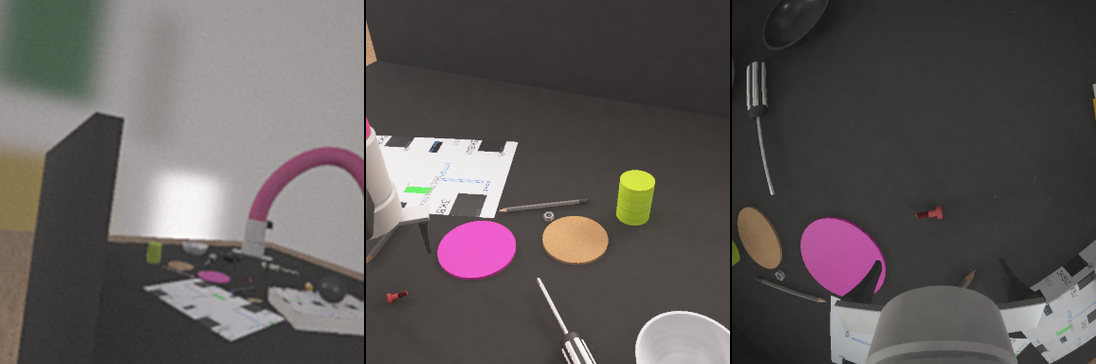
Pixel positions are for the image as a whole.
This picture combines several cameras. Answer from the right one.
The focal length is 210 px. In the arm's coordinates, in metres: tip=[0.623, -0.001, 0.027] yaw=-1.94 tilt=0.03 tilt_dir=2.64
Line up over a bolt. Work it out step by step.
Bolt: at (931, 213)
Where the gripper would land: (939, 246)
Offset right in the picture ≈ -0.007 m
Offset up in the picture ≈ 0.037 m
Picture right, in the arm's axes = (cos(yaw), sin(yaw)) = (cos(-1.94), sin(-1.94)) = (-0.361, -0.933)
Picture up, in the arm's axes = (-sin(yaw), cos(yaw)) = (0.933, -0.361)
Move = offset right * picture right + offset up * picture up = -0.007 * (-0.361, -0.933) + 0.037 * (0.933, -0.361) = (0.037, -0.007) m
Goal = tip + move = (0.623, -0.001) + (0.037, -0.007) = (0.660, -0.008) m
Length of the move = sqrt(0.037^2 + (-0.007)^2) = 0.038 m
Lined up before moving (within 0.02 m)? 0.038 >= 0.02, so no
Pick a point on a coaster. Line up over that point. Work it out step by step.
Coaster: at (840, 254)
Where the gripper would land: (939, 246)
Offset right in the picture ≈ -0.104 m
Offset up in the picture ≈ -0.009 m
Picture right, in the arm's axes = (cos(yaw), sin(yaw)) = (cos(-1.94), sin(-1.94)) = (-0.361, -0.933)
Picture up, in the arm's axes = (-sin(yaw), cos(yaw)) = (0.933, -0.361)
Move = offset right * picture right + offset up * picture up = -0.104 * (-0.361, -0.933) + (-0.009) * (0.933, -0.361) = (0.029, 0.100) m
Goal = tip + move = (0.623, -0.001) + (0.029, 0.100) = (0.652, 0.099) m
Length of the move = sqrt(0.029^2 + 0.100^2) = 0.104 m
Lined up before moving (within 0.02 m)? 0.104 >= 0.02, so no
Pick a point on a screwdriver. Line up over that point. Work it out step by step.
Screwdriver: at (759, 105)
Where the gripper would land: (939, 246)
Offset right in the picture ≈ -0.179 m
Offset up in the picture ≈ 0.152 m
Picture right, in the arm's axes = (cos(yaw), sin(yaw)) = (cos(-1.94), sin(-1.94)) = (-0.361, -0.933)
Picture up, in the arm's axes = (-sin(yaw), cos(yaw)) = (0.933, -0.361)
Move = offset right * picture right + offset up * picture up = -0.179 * (-0.361, -0.933) + 0.152 * (0.933, -0.361) = (0.206, 0.112) m
Goal = tip + move = (0.623, -0.001) + (0.206, 0.112) = (0.829, 0.111) m
Length of the move = sqrt(0.206^2 + 0.112^2) = 0.234 m
Lined up before moving (within 0.02 m)? 0.234 >= 0.02, so no
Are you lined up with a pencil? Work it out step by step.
Pencil: at (790, 290)
Where the gripper would land: (939, 246)
Offset right in the picture ≈ -0.205 m
Offset up in the picture ≈ -0.078 m
Picture right, in the arm's axes = (cos(yaw), sin(yaw)) = (cos(-1.94), sin(-1.94)) = (-0.361, -0.933)
Picture up, in the arm's axes = (-sin(yaw), cos(yaw)) = (0.933, -0.361)
Move = offset right * picture right + offset up * picture up = -0.205 * (-0.361, -0.933) + (-0.078) * (0.933, -0.361) = (0.001, 0.219) m
Goal = tip + move = (0.623, -0.001) + (0.001, 0.219) = (0.624, 0.218) m
Length of the move = sqrt(0.001^2 + 0.219^2) = 0.219 m
Lined up (within 0.02 m)? 0.219 >= 0.02, so no
